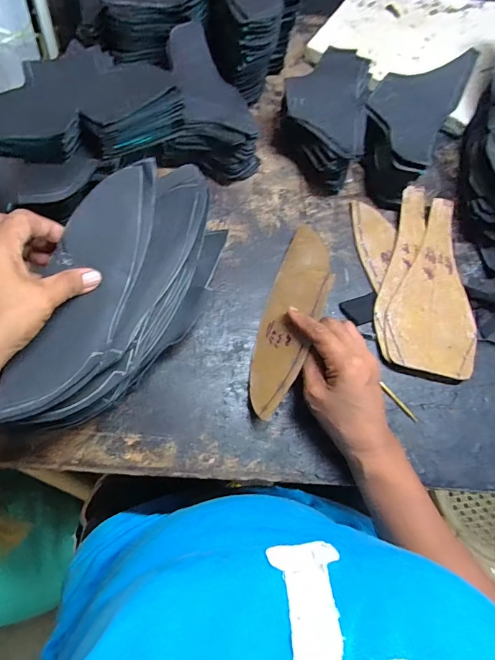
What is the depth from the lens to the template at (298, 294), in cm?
40.4
